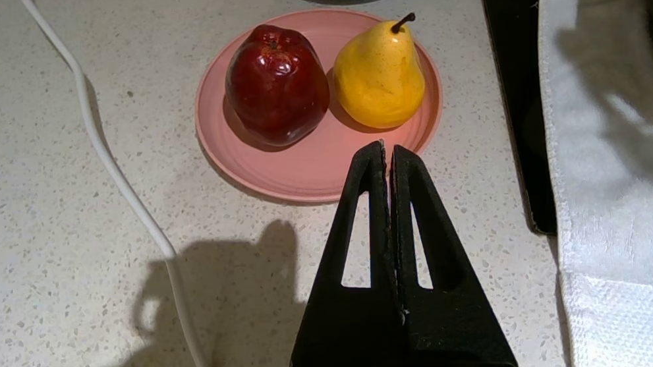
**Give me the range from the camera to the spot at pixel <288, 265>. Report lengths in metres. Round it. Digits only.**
0.30

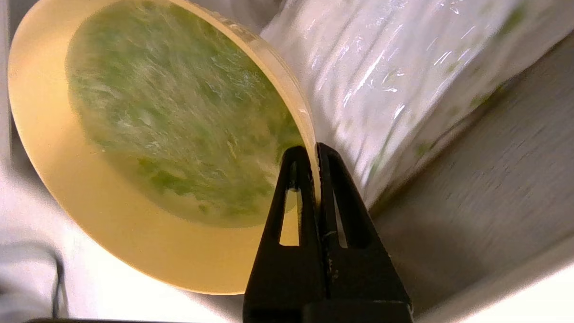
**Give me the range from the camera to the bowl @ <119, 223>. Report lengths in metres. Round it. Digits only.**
0.18

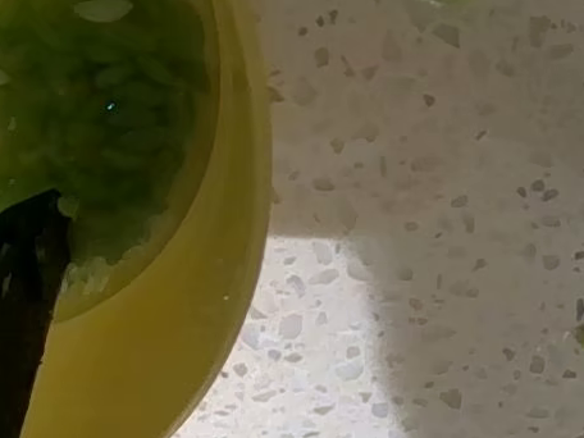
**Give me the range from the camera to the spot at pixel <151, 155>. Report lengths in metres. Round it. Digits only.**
0.14

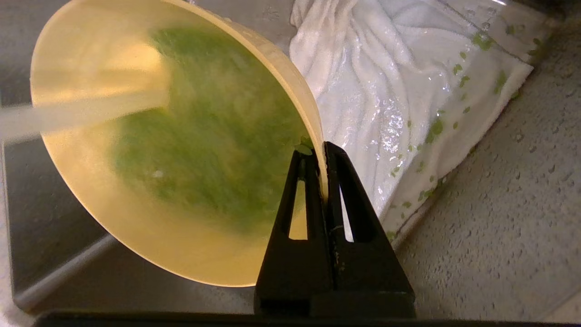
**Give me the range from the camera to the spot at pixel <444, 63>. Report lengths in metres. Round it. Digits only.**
0.34

